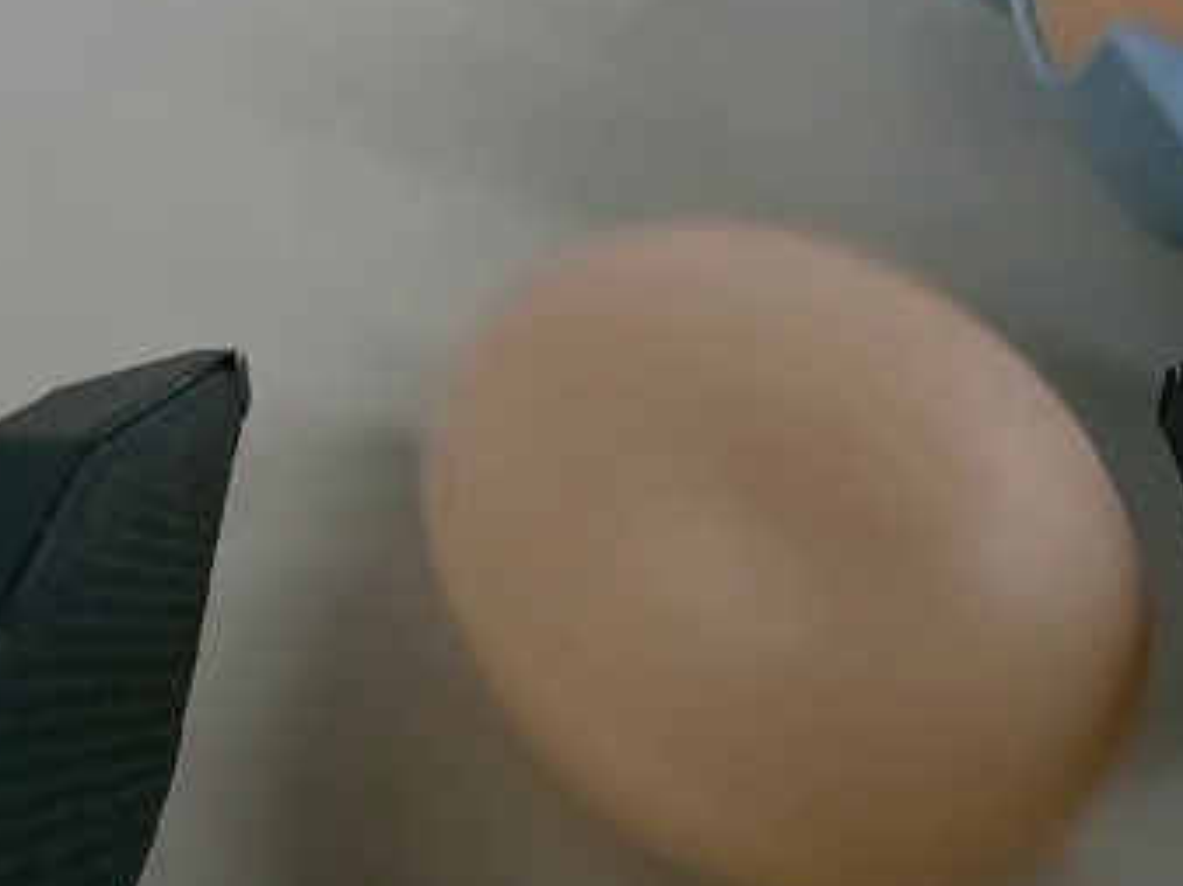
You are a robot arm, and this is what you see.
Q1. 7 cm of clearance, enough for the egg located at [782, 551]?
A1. Yes.

